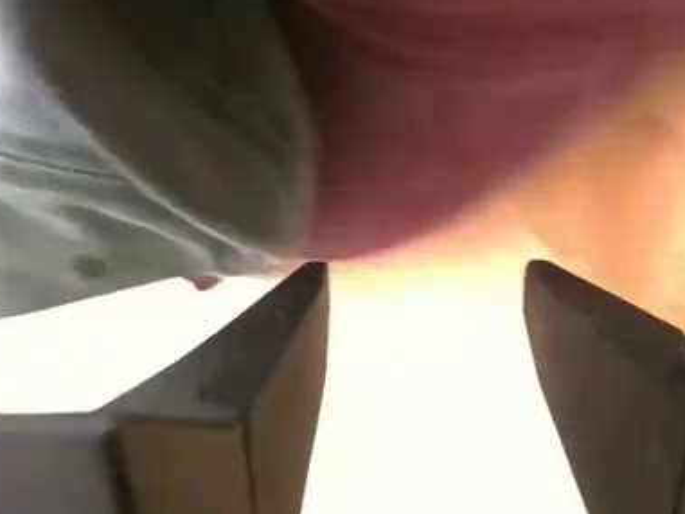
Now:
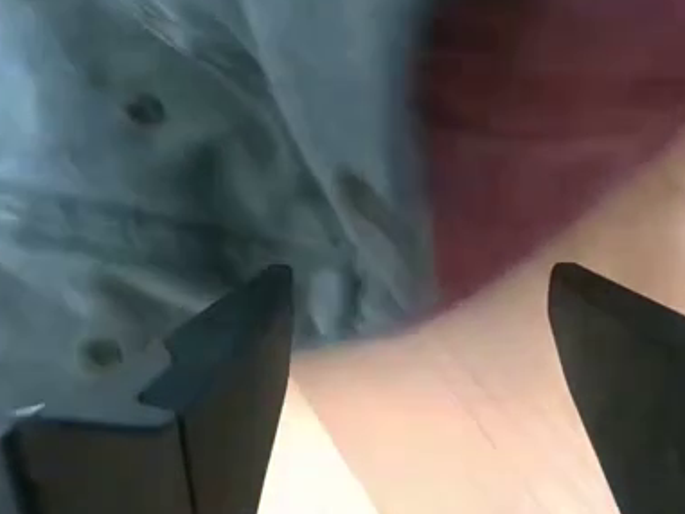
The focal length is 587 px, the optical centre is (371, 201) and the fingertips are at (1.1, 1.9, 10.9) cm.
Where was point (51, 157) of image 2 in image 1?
[15, 103]
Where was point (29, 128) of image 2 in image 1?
out of view
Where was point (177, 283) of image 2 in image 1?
[139, 212]
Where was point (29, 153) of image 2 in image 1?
out of view
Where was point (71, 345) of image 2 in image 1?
[64, 261]
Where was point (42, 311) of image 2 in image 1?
[36, 233]
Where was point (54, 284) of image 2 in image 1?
[42, 212]
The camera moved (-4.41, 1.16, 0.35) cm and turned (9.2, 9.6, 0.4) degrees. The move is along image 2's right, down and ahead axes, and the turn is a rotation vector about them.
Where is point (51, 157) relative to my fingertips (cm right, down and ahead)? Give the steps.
In image 1: (15, 103)
Lens distortion: small
With the camera's turn undone = (15, 103) rotated by (-9.2, -9.6, -0.4) degrees = (-130, 195)
Shift in x = -130 - 51 = -181 px
Pixels from centre = -130 - 371 = -501 px
Depth = (focal length · move right - pixels from centre · move ahead) / shift = (587 · (-4.41) - (-501) · 0.35) / (-181) = (-2588.67 - (-175.35)) / (-181) = -2413.32 / (-181) = 13.3 cm
Right of the camera = (x - centre x) · depth / focal length = (51 - 371) · 13.3 / 587 = -7.3 cm
Down from the camera = (y - centre y) · depth / focal length = (157 - 201) · 13.3 / 587 = -1.0 cm
From the fingertips = (right, down, depth) - fingertips = (-7.3, -1.0, 13.3) - (1.1, 1.9, 10.9) = (-8.4, -2.9, 2.4) cm
Between the fingers? no
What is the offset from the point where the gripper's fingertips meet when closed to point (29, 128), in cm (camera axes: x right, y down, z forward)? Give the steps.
In image 1: out of view, so can't triangulate
Depth ≈ 13.6 cm
Right of the camera = (x - centre x) · depth / focal length = (29 - 371) · 13.6 / 587 = -7.9 cm
Down from the camera = (y - centre y) · depth / focal length = (128 - 201) · 13.6 / 587 = -1.7 cm
From the fingertips = (right, down, depth) - fingertips = (-7.9, -1.7, 13.6) - (1.1, 1.9, 10.9) = (-9.0, -3.6, 2.7) cm
Between the fingers? no
